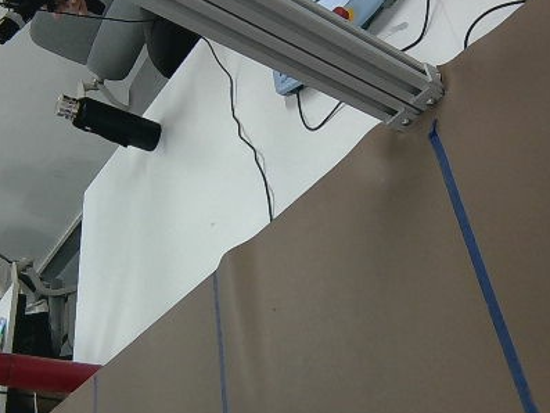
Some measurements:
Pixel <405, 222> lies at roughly 24.3 in from the camera.
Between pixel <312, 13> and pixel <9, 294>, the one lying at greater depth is pixel <9, 294>.
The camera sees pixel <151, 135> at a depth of 57.4 in.
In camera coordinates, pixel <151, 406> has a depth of 37.1 in.
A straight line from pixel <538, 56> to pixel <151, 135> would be 41.2 in long.
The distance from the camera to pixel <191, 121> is 53.1 in.
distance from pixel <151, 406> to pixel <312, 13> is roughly 25.5 in
